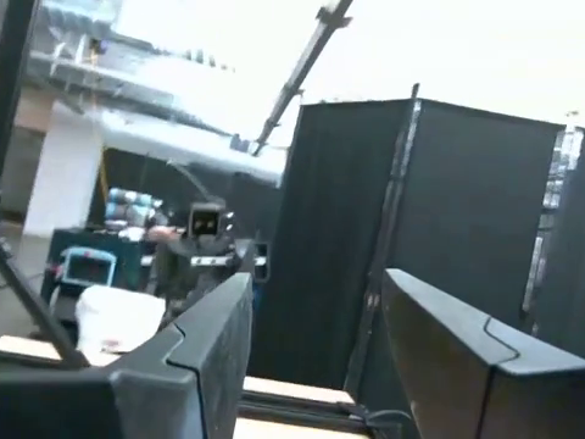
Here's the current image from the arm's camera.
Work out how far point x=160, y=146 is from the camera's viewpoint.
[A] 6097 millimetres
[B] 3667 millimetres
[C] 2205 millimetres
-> B
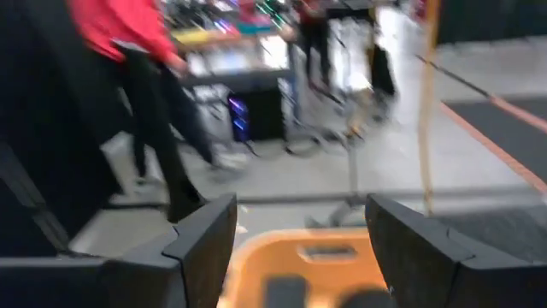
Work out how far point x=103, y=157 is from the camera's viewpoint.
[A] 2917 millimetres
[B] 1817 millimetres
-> B
